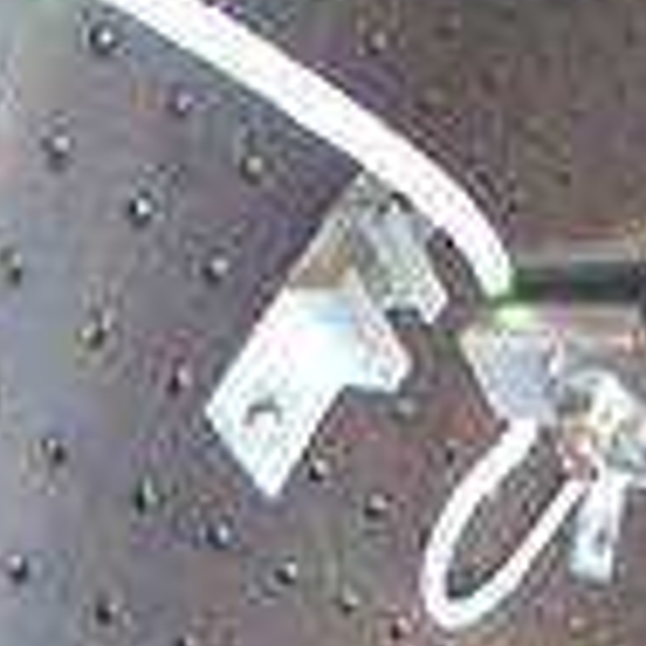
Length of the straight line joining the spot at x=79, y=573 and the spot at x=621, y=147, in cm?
Best guess: 26.1 cm.
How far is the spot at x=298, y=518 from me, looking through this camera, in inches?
8.3 in or so.
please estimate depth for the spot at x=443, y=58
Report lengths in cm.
It's 24.1 cm away.
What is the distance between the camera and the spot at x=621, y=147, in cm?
Depth: 30.5 cm.
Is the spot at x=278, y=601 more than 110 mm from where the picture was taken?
Yep
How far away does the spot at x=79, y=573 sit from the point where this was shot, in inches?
I'd estimate 6.8 in.
